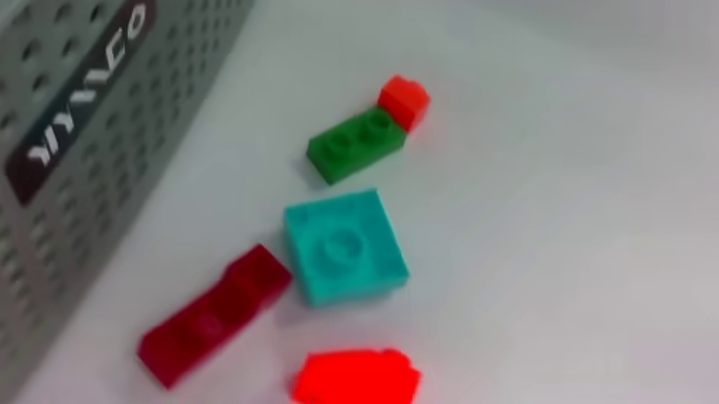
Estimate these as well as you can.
<question>Teleop here, how wide is the teal block located at x=345, y=245 so I can set the jaws? I need it in mm. No need to be exact. Don't use digits.</question>
<answer>Thirty-four millimetres</answer>
<question>Teleop here, how wide is the dark red block located at x=214, y=315 so I can set the jaws? I need it in mm. No need to be exact. Don't use digits.</question>
<answer>Fifteen millimetres</answer>
<question>What is the maximum extent of the dark red block located at x=214, y=315? I need it in mm. No need to be exact. Don't use digits.</question>
<answer>Fifty millimetres</answer>
